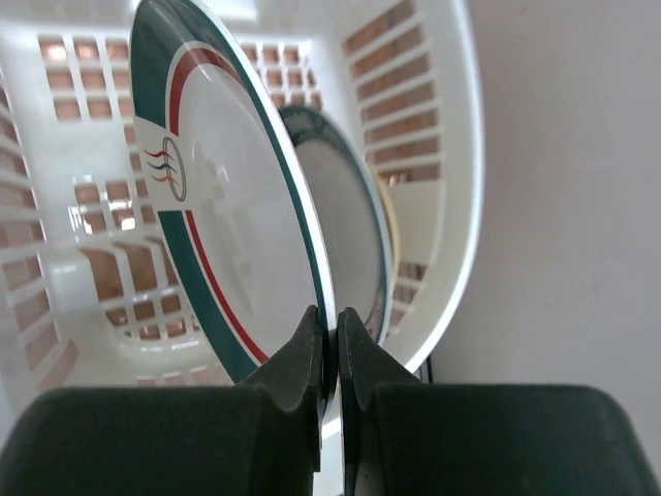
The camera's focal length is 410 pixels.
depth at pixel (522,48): 0.363 m
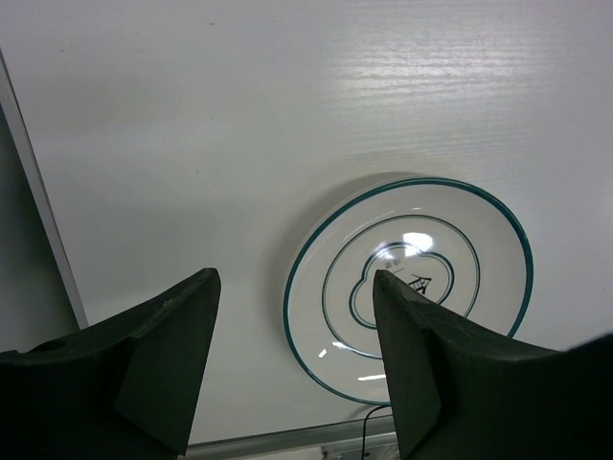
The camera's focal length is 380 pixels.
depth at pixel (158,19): 0.218 m
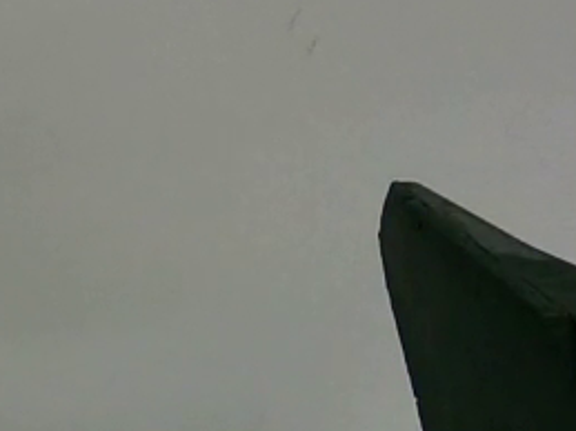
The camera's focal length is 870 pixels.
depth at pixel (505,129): 0.371 m
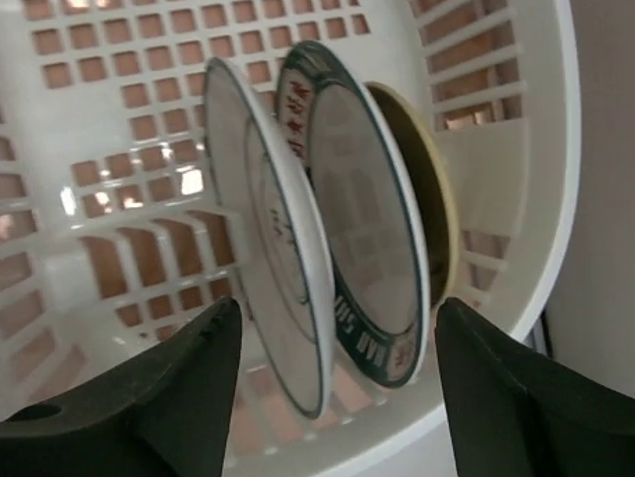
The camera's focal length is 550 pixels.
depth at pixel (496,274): 0.322 m
